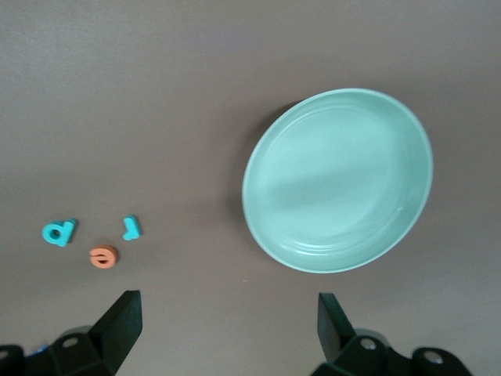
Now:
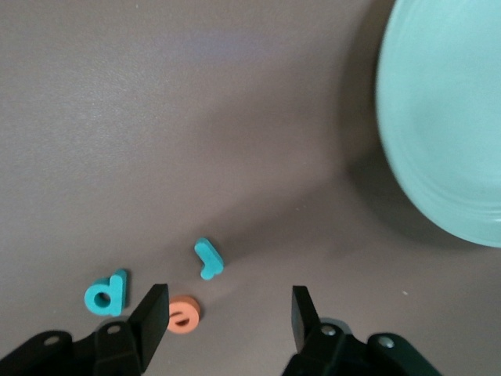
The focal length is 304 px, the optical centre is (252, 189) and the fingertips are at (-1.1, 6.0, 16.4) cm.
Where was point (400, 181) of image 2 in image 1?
[247, 222]
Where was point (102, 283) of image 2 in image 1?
[57, 224]
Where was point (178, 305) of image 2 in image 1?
[103, 250]
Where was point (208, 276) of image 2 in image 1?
[128, 238]
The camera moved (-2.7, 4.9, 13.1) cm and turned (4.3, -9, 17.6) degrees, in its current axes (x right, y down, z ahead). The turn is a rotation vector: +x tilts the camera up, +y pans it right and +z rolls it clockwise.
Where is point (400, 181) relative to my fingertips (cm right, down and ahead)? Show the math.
Same point in image 1: (247, 222)
Lens distortion: small
With the camera's turn undone = (247, 222) rotated by (-4.3, 9, -17.6) degrees = (309, 238)
Disparity in x = 309 - 400 = -91 px
Pixels from centre = 309 - 252 = 57 px
Depth = (focal length × move right - pixels from centre × move ahead) / disparity = (304 × (-2.7) - 57 × 13.1) / (-91) = (-820.8 - 746.7) / (-91) = -1567.5 / (-91) = 17.2 cm
Right of the camera = (x - centre x) × depth / focal length = (400 - 252) × 17.2 / 304 = 8.4 cm
Down from the camera = (y - centre y) × depth / focal length = (181 - 189) × 17.2 / 304 = -0.5 cm
From the fingertips = (right, down, depth) - fingertips = (8.4, -0.5, 17.2) - (-1.1, 6.0, 16.4) = (9.5, -6.5, 0.8) cm
Between the fingers? no
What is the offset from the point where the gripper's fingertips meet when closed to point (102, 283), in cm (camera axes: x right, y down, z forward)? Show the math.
Same point in image 1: (57, 224)
Lens distortion: small
With the camera's turn undone = (57, 224) rotated by (-4.3, 9, -17.6) degrees = (137, 291)
Disparity in x = 137 - 102 = 35 px
Pixels from centre = 137 - 252 = -115 px
Depth = (focal length × move right - pixels from centre × move ahead) / disparity = (304 × (-2.7) - (-115) × 13.1) / 35 = (-820.8 - (-1506.5)) / 35 = 685.7 / 35 = 19.6 cm
Right of the camera = (x - centre x) × depth / focal length = (102 - 252) × 19.6 / 304 = -9.7 cm
Down from the camera = (y - centre y) × depth / focal length = (283 - 189) × 19.6 / 304 = 6.1 cm
From the fingertips = (right, down, depth) - fingertips = (-9.7, 6.1, 19.6) - (-1.1, 6.0, 16.4) = (-8.6, 0.1, 3.2) cm
Between the fingers? no
